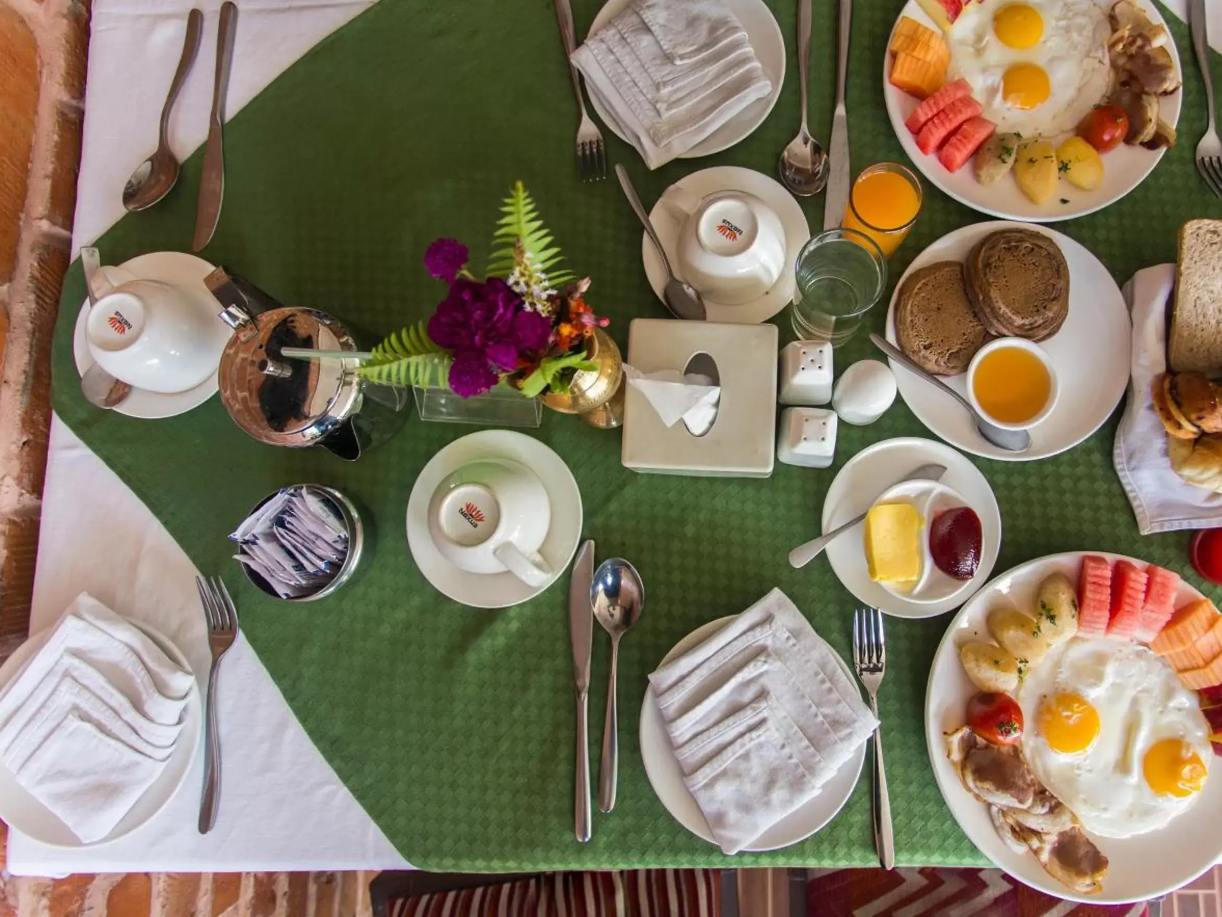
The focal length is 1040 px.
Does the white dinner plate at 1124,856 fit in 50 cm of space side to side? yes
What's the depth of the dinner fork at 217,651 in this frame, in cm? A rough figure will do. 78 cm
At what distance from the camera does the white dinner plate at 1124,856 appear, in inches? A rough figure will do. 29 in
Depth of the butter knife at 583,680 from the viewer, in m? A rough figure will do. 0.77 m
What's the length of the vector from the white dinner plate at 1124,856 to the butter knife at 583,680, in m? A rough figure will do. 0.41 m
